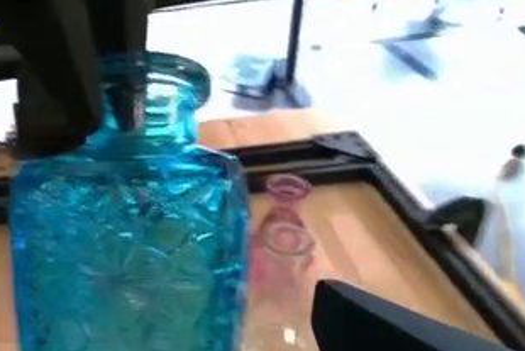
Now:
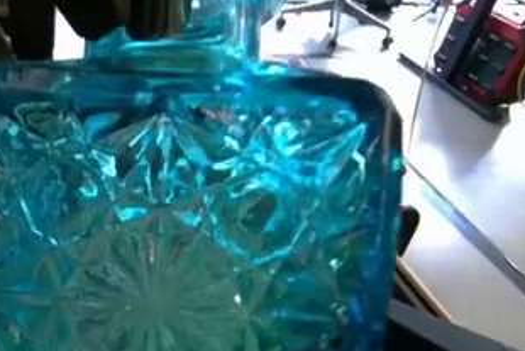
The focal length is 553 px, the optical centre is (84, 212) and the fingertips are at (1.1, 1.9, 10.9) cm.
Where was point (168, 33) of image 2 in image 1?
[134, 127]
